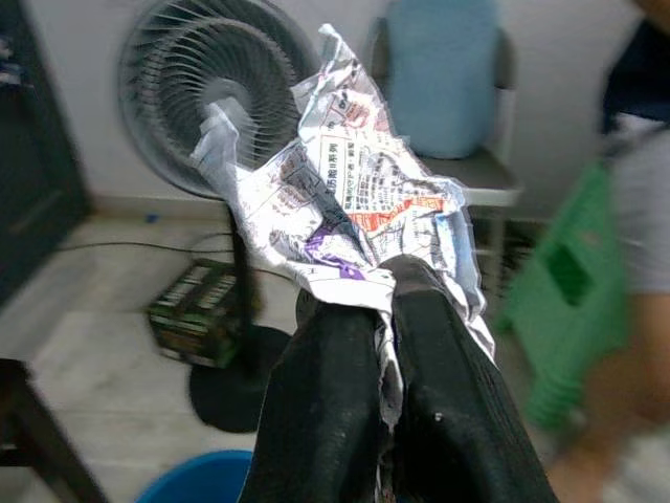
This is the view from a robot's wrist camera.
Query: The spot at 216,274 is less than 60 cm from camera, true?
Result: no
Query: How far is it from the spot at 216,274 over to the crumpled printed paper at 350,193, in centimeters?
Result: The distance is about 98.1 cm.
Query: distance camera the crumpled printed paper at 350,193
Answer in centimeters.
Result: About 10.3 cm.
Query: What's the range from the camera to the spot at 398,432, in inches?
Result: I'd say 2.5 in.
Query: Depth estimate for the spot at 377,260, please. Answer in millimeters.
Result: It's roughly 93 mm from the lens.
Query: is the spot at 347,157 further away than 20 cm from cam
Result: no
